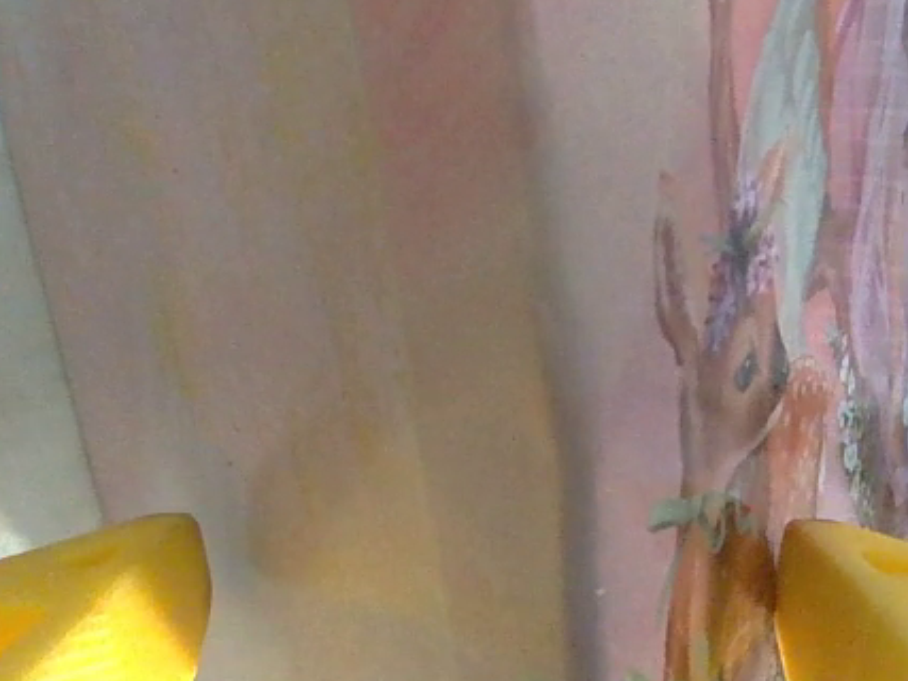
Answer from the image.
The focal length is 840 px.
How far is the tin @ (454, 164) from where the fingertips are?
5.0 centimeters
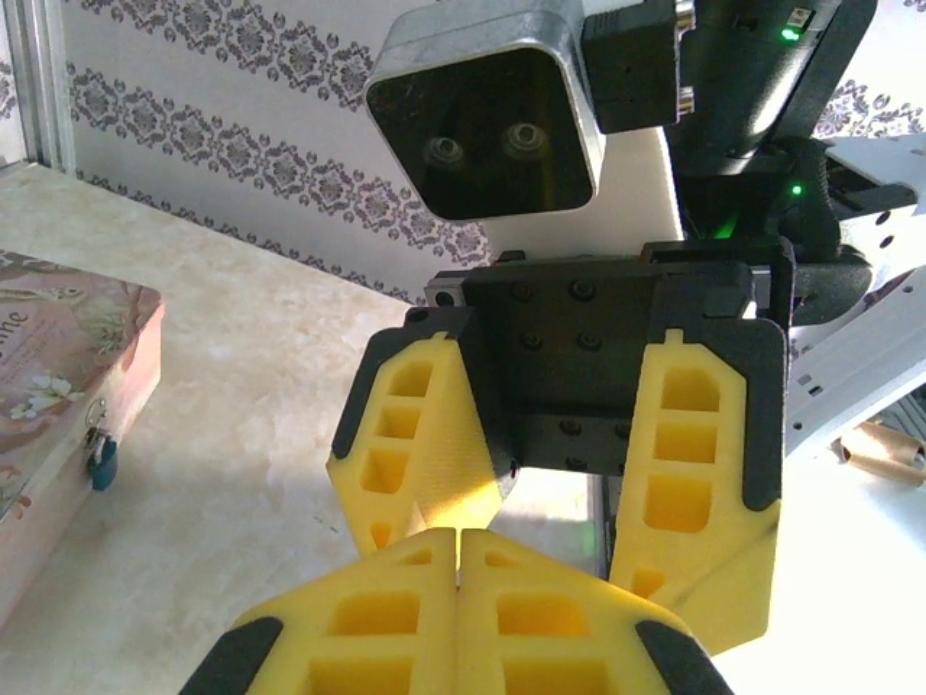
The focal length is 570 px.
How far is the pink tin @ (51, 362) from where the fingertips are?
37.1 centimeters
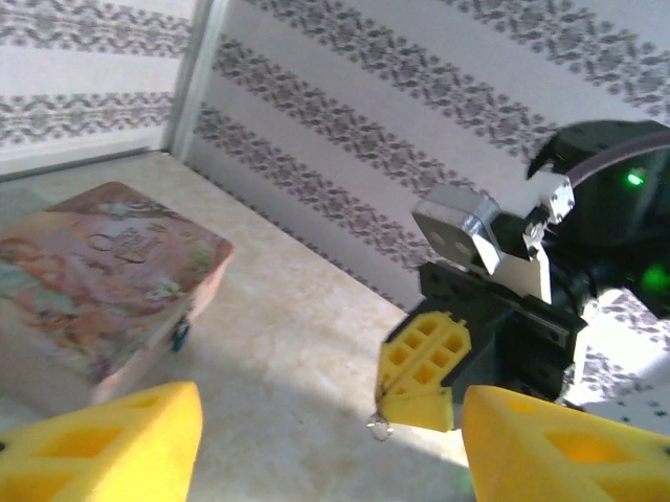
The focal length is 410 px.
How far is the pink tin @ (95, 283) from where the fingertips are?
35.9 centimeters
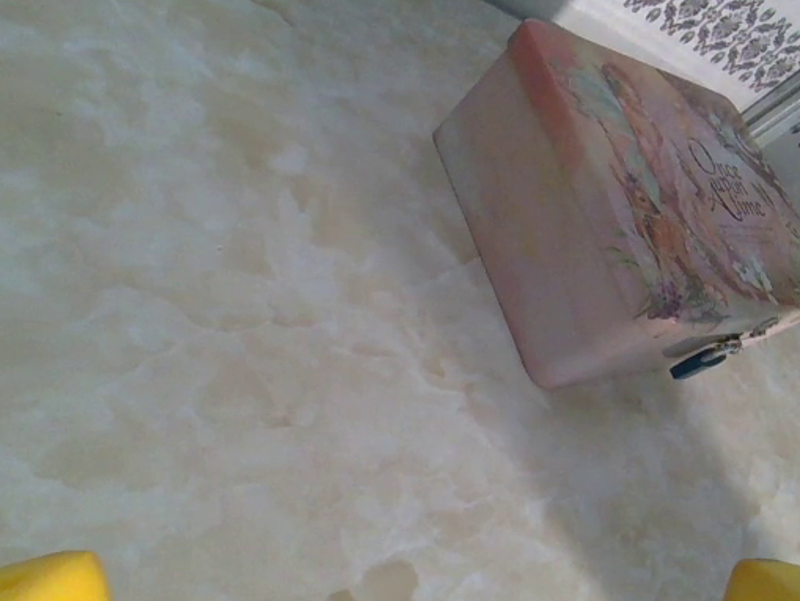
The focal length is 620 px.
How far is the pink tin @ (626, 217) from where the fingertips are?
23.6 centimeters
